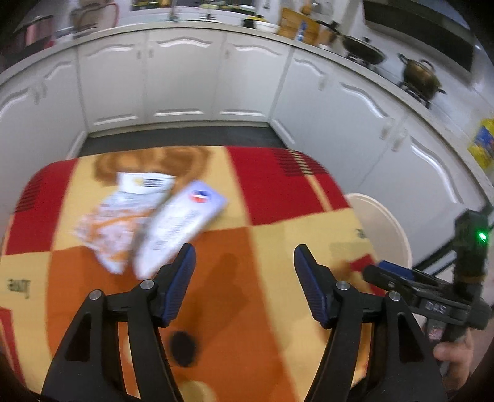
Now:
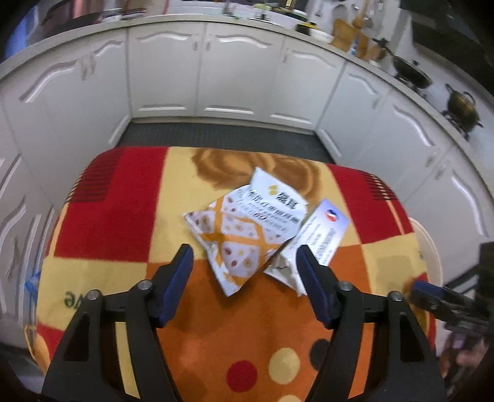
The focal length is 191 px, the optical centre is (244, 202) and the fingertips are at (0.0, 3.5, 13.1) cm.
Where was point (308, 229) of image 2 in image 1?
[162, 213]
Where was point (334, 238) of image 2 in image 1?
[195, 221]
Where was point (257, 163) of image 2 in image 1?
[145, 158]
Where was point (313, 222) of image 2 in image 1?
[170, 205]
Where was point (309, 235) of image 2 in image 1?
[160, 219]
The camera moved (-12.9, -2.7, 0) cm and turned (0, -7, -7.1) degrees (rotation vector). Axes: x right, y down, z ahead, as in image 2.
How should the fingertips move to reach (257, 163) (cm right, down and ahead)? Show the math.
In image 1: (145, 158)
Lens distortion: too large to triangulate
Depth ≈ 27.5 cm
Right of the camera = (x - centre x) · depth / focal length = (257 - 244) · 27.5 / 191 = 1.9 cm
Down from the camera = (y - centre y) · depth / focal length = (163 - 202) · 27.5 / 191 = -5.6 cm
Offset = (right, down, depth) - fingertips = (1.9, -5.6, 27.5) - (0.0, 3.5, 13.1) = (1.9, -9.1, 14.4) cm
Between the fingers? no
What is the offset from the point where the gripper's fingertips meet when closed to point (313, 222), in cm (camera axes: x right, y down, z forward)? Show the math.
In image 1: (170, 205)
Lens distortion: small
With the camera's turn undone = (170, 205) rotated by (0, 7, 7.1) degrees = (196, 197)
Parallax in x = 196 - 313 = -117 px
Pixels from centre = 196 - 244 = -48 px
Depth = (focal length · move right - pixels from centre · move ahead) / parallax = (191 · (-12.9) - (-48) · 0) / (-117) = (-2463.9 - 0) / (-117) = -2463.9 / (-117) = 21.1 cm
Right of the camera ≈ 8.0 cm
Down from the camera ≈ 2.3 cm
Offset = (right, down, depth) - fingertips = (8.0, 2.3, 21.1) - (0.0, 3.5, 13.1) = (8.0, -1.2, 8.0) cm
Between the fingers? no
